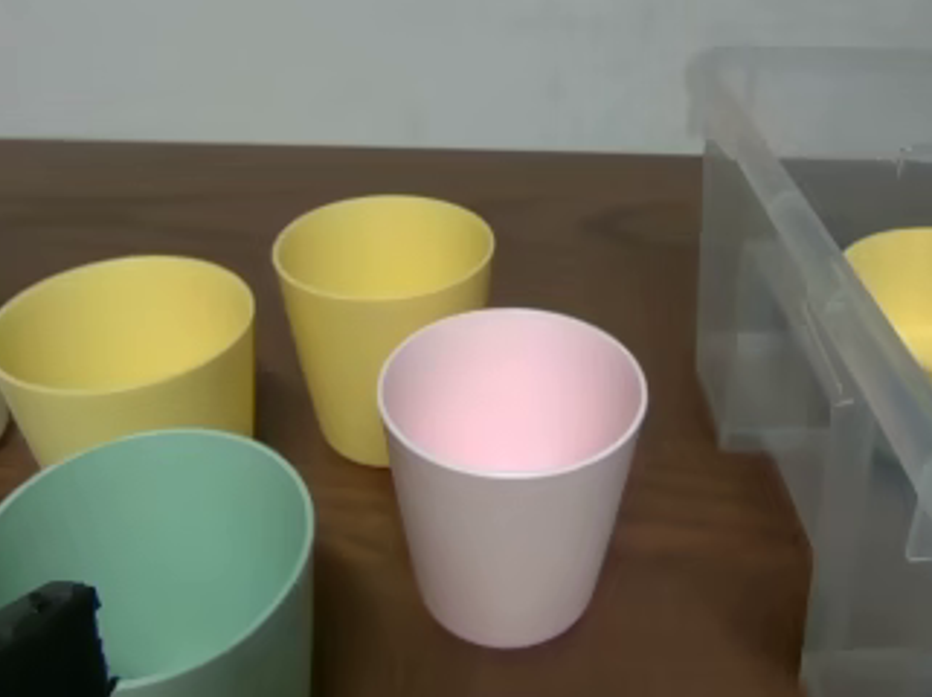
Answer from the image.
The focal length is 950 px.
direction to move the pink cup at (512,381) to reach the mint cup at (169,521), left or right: left
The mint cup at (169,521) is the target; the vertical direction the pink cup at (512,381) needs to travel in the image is down.
